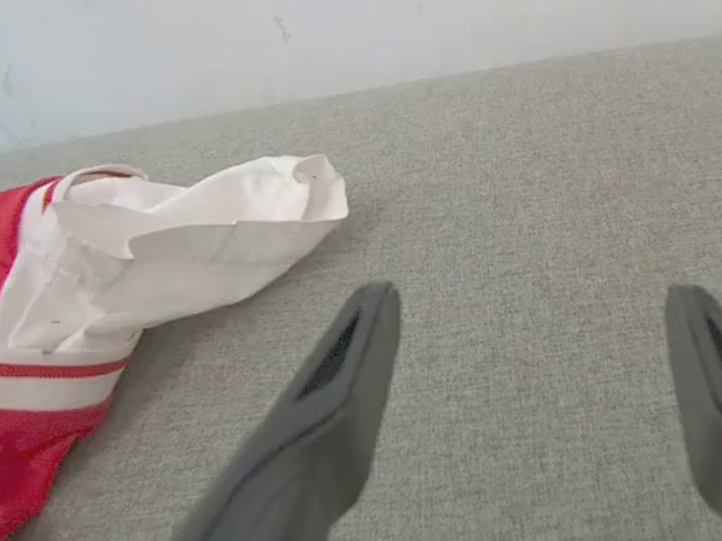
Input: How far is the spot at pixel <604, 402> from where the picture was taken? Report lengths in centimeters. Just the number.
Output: 19.1
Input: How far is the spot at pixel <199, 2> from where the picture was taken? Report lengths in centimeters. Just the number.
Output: 54.4
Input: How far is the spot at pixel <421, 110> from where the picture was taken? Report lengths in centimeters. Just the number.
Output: 36.5
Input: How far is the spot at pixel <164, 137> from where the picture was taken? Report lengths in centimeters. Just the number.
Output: 43.5
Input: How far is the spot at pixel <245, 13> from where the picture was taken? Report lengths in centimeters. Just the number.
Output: 54.4
